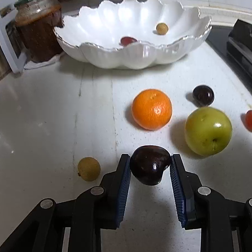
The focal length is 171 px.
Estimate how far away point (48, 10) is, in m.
0.231
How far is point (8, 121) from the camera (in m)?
0.201
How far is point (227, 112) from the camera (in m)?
0.213
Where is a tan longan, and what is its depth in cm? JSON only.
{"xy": [88, 168], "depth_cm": 14.5}
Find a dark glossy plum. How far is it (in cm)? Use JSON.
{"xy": [150, 167], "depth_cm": 10.9}
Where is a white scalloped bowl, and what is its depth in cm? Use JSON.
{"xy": [107, 56], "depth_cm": 20.3}
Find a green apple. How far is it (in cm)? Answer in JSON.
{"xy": [207, 130], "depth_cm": 14.6}
